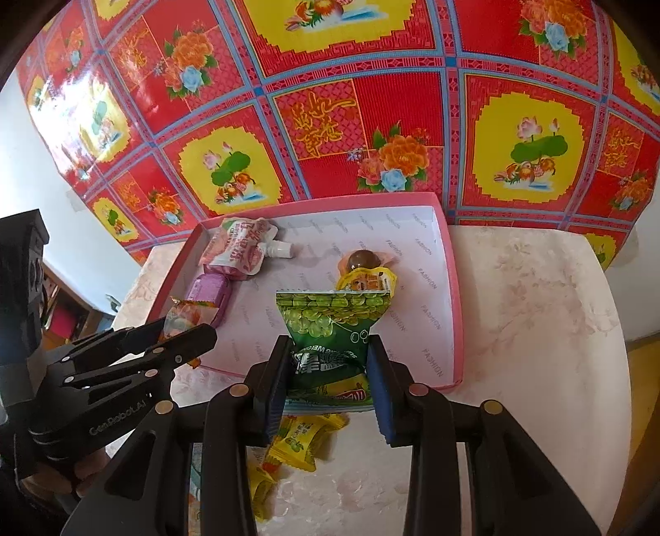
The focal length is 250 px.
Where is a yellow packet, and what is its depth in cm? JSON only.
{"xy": [379, 278], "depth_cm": 18.8}
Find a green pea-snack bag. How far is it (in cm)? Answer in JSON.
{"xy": [328, 324], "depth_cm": 11.2}
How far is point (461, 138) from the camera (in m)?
0.161
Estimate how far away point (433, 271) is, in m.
0.198
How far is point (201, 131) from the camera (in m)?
0.192
